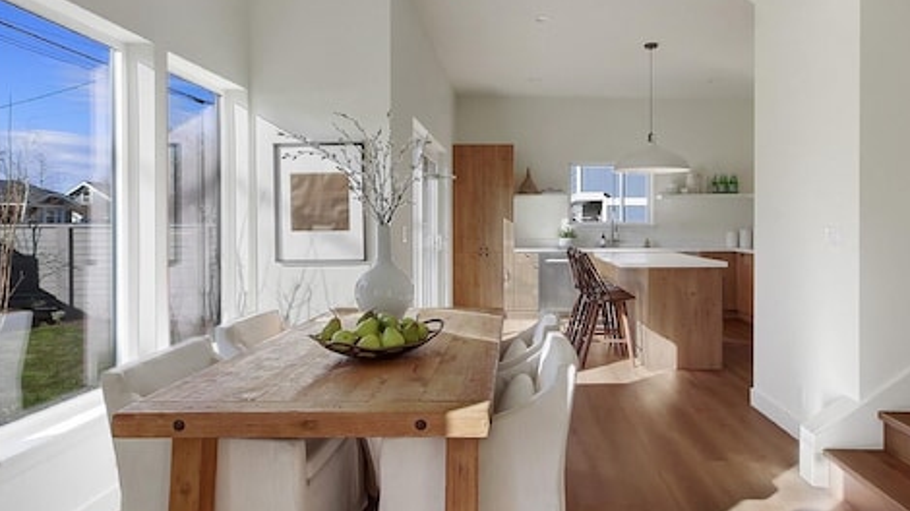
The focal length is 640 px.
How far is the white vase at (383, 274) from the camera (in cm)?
261.1
